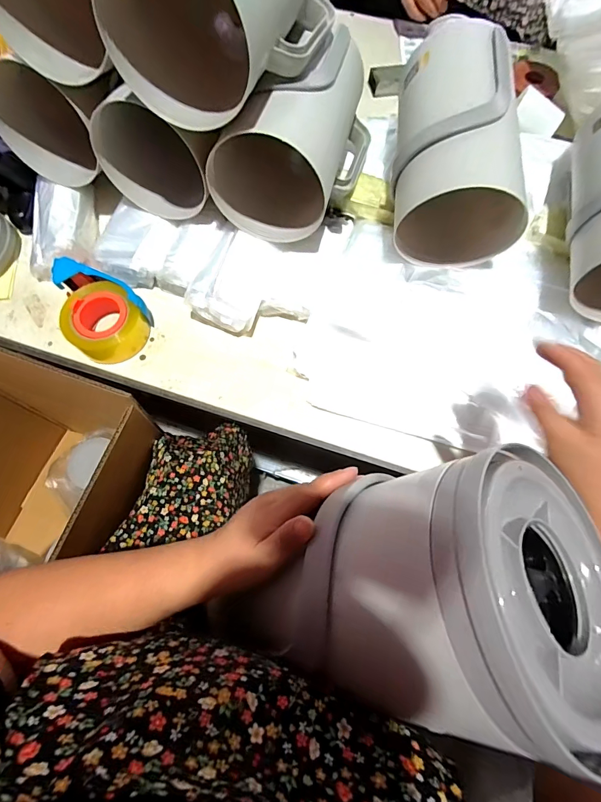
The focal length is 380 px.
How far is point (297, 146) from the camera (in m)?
0.460
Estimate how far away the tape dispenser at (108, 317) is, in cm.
56.5
